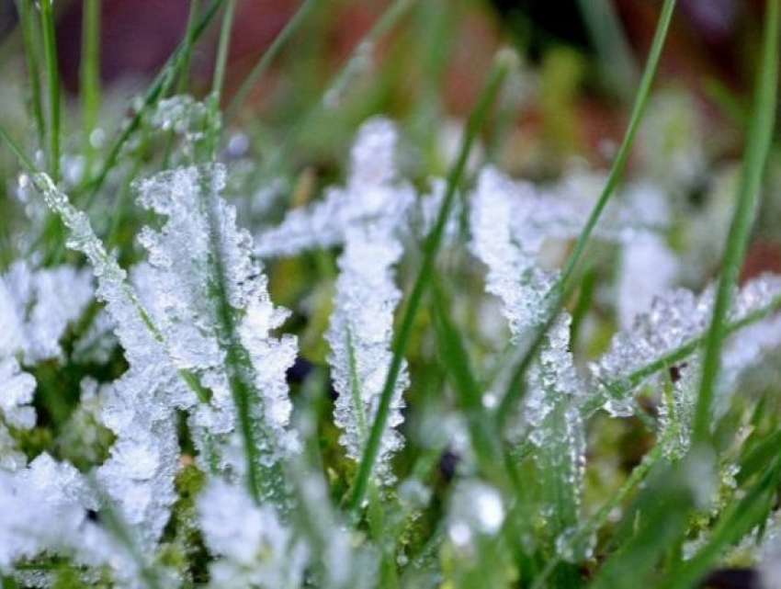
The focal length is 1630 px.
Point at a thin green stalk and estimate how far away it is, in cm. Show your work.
Location: (426, 270)
Opposite edges: (349, 505), (503, 50)
Apparent span = sqrt((503 - 349)^2 + (505 - 50)^2) = 480 px
True span: about 3.7 cm
Depth = focal length * true span / apparent span = 1630 * 3.7 / 480 = 12.6 cm
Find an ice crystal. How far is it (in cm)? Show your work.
Location: (360, 281)
Opposite edges: (360, 130), (379, 471)
Apparent span = sqrt((379 - 360)^2 + (471 - 130)^2) = 342 px
True span: about 3.4 cm
Depth = focal length * true span / apparent span = 1630 * 3.4 / 342 = 16.2 cm
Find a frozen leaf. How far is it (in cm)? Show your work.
Location: (217, 320)
Opposite edges: (173, 171), (269, 496)
Apparent span = sqrt((269 - 173)^2 + (496 - 171)^2) = 339 px
True span: about 2.8 cm
Depth = focal length * true span / apparent span = 1630 * 2.8 / 339 = 13.5 cm
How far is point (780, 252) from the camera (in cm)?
20.8
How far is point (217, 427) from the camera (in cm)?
13.3
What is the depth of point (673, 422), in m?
0.135
